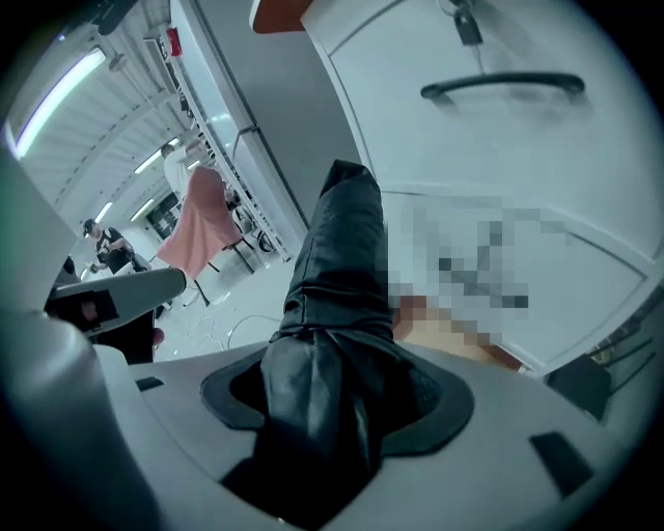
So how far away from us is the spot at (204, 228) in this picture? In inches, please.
Its depth is about 34.9 inches.
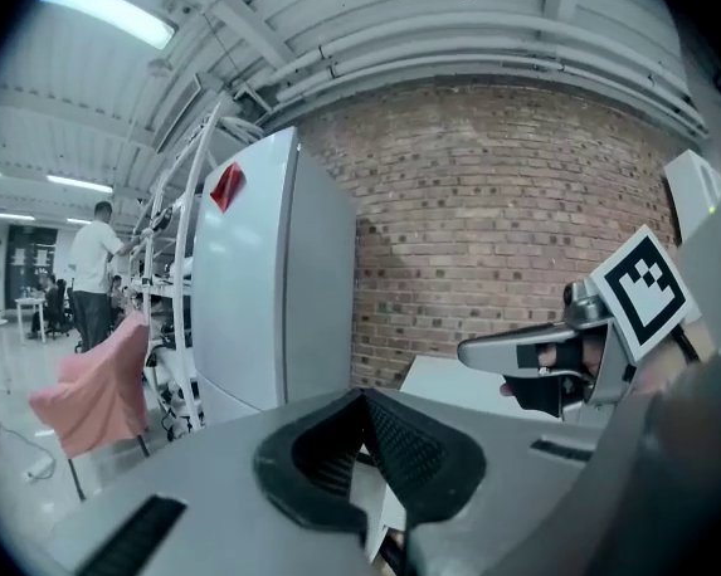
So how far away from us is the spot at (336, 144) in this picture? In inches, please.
Its depth is about 43.3 inches.
